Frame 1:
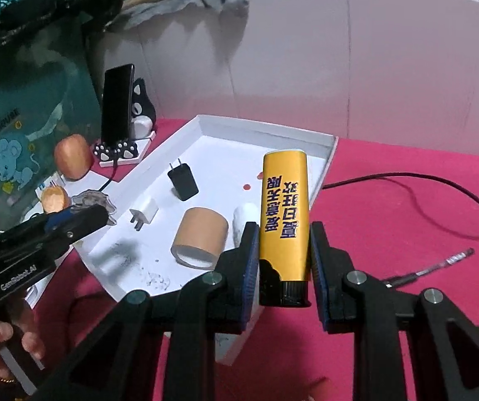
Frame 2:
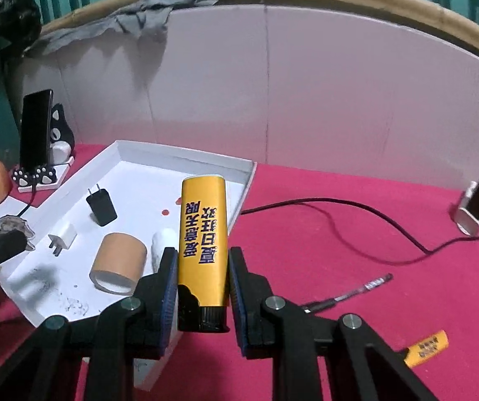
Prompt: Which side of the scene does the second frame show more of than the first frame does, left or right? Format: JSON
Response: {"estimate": "right"}

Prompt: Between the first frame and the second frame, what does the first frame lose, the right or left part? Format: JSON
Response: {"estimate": "right"}

